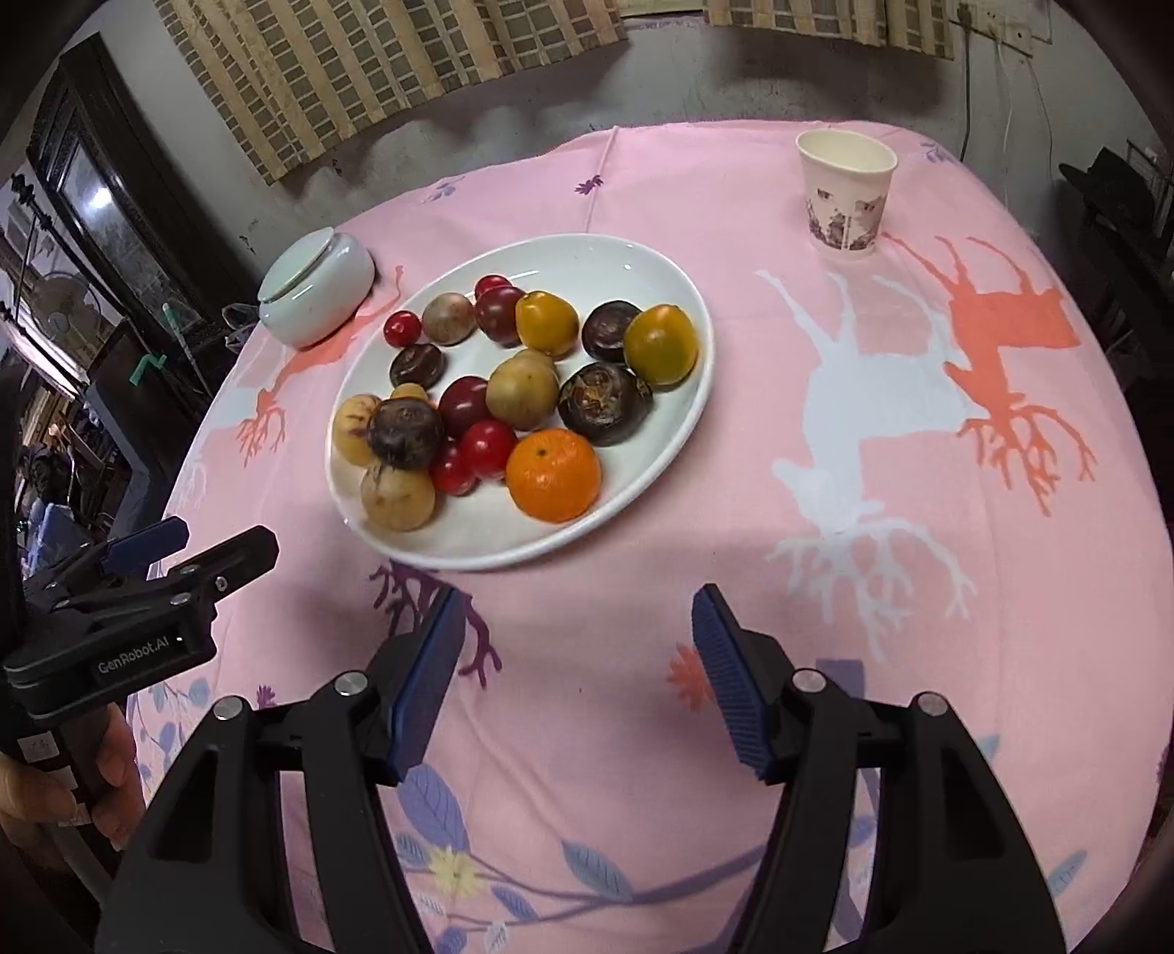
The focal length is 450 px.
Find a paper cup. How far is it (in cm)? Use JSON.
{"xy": [841, 227], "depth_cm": 23.5}
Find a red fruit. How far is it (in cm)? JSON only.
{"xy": [486, 445], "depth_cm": 21.8}
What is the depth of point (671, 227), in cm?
31.5
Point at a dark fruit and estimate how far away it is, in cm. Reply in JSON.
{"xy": [605, 402], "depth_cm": 22.2}
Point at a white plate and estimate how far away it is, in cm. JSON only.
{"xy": [478, 531], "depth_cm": 23.5}
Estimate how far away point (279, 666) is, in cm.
24.1
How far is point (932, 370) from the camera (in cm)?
19.8
